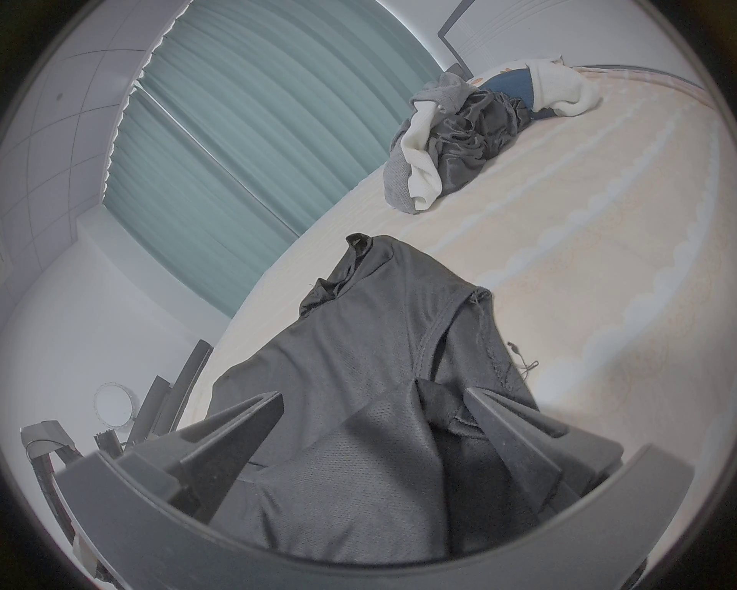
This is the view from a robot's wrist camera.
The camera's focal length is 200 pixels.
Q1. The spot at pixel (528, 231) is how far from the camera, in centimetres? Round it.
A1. 12 cm.

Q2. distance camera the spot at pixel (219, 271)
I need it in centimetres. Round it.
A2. 189 cm.

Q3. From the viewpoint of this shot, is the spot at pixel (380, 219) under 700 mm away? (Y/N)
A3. Y.

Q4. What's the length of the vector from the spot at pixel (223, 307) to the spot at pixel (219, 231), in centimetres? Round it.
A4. 111 cm.

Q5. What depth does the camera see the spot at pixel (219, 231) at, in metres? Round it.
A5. 1.60 m.

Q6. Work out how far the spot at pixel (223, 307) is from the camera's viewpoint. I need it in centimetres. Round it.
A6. 225 cm.

